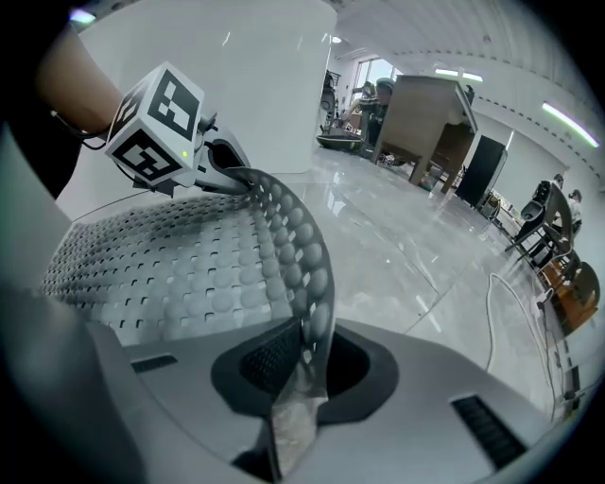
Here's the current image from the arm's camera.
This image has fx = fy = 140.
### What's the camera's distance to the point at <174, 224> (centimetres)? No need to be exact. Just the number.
19

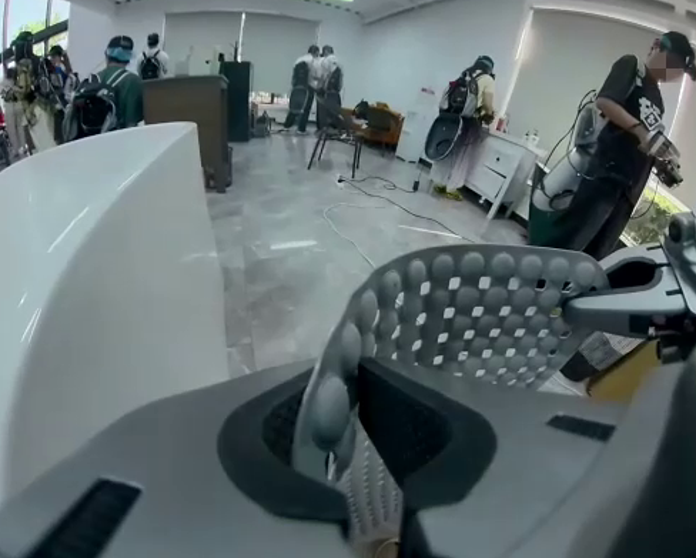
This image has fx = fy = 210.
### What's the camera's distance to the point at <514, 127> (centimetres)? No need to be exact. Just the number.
177

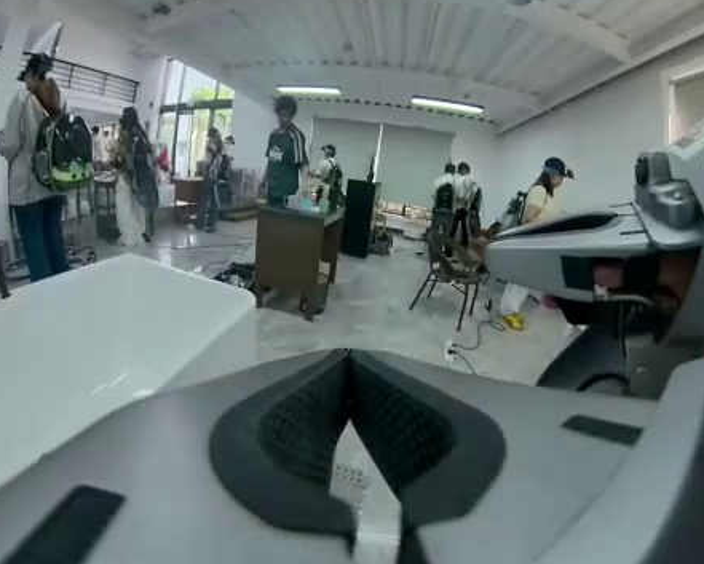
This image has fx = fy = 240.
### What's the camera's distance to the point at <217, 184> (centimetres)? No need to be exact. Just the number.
335

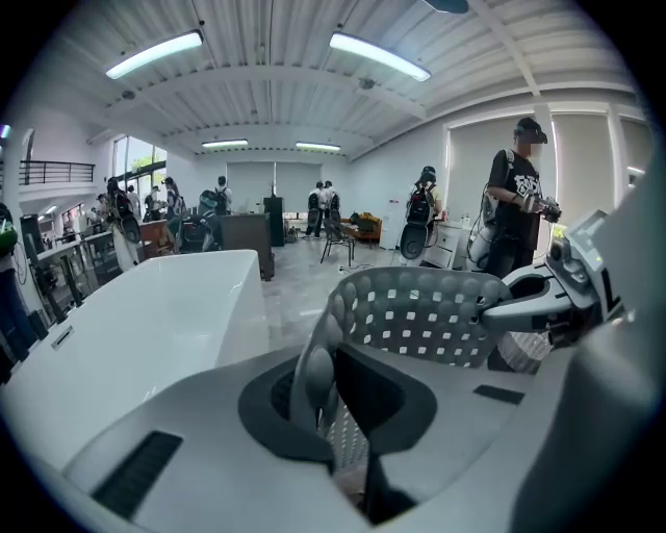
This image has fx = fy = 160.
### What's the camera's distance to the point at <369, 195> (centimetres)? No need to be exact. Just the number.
430

